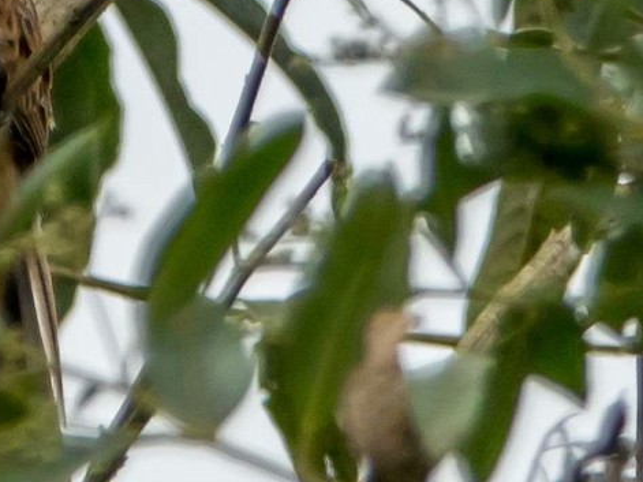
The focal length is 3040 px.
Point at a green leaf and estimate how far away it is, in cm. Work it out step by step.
Location: (336, 328)
Edges: (296, 471), (382, 176)
Size in pixels = sqrt((382 - 296)^2 + (471 - 176)^2) = 307 px
Actual size: about 7.4 cm
Depth = focal length * actual size / size in pixels = 3040 * 7.4 / 307 = 73.3 cm
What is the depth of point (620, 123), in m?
0.79
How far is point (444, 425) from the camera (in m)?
0.71
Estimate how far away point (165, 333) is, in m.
0.74
